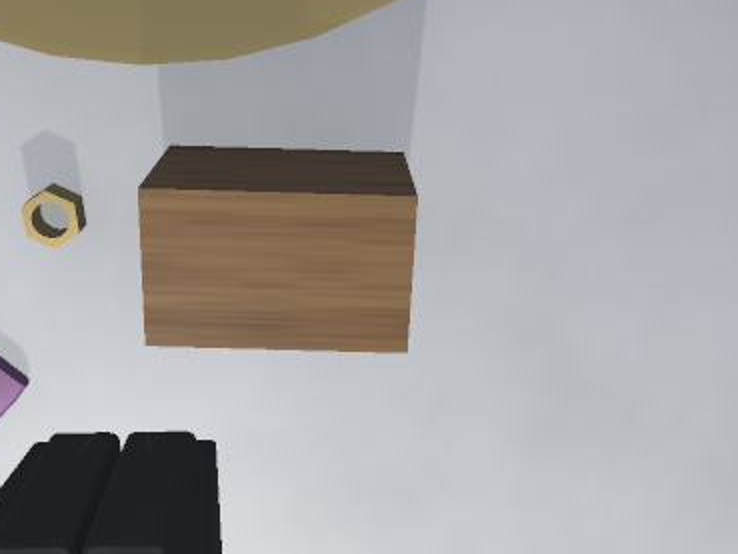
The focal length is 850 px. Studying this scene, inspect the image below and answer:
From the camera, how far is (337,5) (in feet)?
0.558

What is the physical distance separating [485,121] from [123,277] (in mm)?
97

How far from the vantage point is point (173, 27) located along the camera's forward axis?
0.563ft

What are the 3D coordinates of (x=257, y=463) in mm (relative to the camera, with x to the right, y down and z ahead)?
(-31, 51, 235)

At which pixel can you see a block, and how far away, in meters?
(279, 249), 0.173 meters

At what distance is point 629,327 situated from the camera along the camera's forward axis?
0.735 ft

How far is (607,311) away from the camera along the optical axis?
0.222m

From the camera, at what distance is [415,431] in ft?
0.766

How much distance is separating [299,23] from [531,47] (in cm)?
5.7

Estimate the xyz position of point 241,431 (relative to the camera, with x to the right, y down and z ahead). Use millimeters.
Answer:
(-35, 42, 231)

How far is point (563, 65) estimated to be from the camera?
0.647 feet

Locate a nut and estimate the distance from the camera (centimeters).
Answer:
(47, 231), 20.4 centimeters

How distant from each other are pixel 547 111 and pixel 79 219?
4.49 inches

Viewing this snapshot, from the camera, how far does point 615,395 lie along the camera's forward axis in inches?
9.12

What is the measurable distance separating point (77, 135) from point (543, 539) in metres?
0.168

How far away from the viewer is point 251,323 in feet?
0.589
